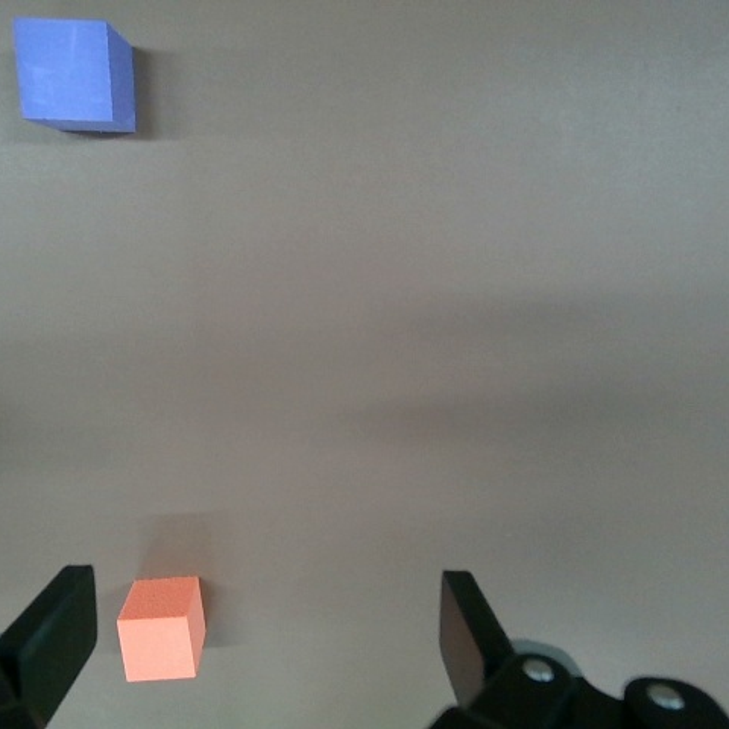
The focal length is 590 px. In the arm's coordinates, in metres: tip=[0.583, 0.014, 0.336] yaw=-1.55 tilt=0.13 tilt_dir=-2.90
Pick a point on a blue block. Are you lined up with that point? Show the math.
Blue block: at (73, 61)
Going straight down, the gripper lands at: (283, 341)
Offset right in the picture ≈ -0.131 m
Offset up in the picture ≈ 0.201 m
Picture right, in the arm's axes = (cos(yaw), sin(yaw)) = (cos(-1.55), sin(-1.55)) = (0.021, -1.000)
Picture up, in the arm's axes = (-sin(yaw), cos(yaw)) = (1.000, 0.021)
Move = offset right · picture right + offset up · picture up = -0.131 · (0.021, -1.000) + 0.201 · (1.000, 0.021) = (0.198, 0.135) m
New position = tip + move = (0.583, 0.014) + (0.198, 0.135) = (0.781, 0.149) m
Distance to move = √(0.198² + 0.135²) = 0.240 m
Lined up (within 0.02 m)? 0.240 ≥ 0.02, so no
